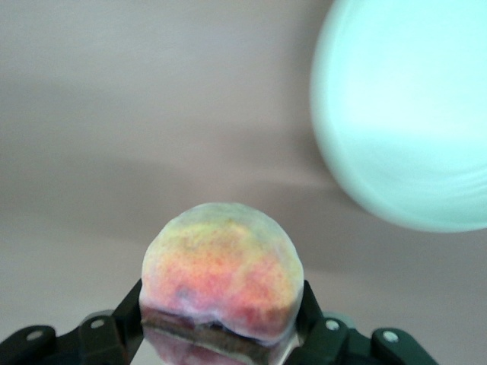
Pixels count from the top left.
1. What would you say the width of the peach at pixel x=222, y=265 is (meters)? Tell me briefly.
Width-wise, the peach at pixel x=222, y=265 comes in at 0.064 m.
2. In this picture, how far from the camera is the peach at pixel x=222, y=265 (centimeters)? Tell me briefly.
From the lens, the peach at pixel x=222, y=265 is about 10.7 cm away.
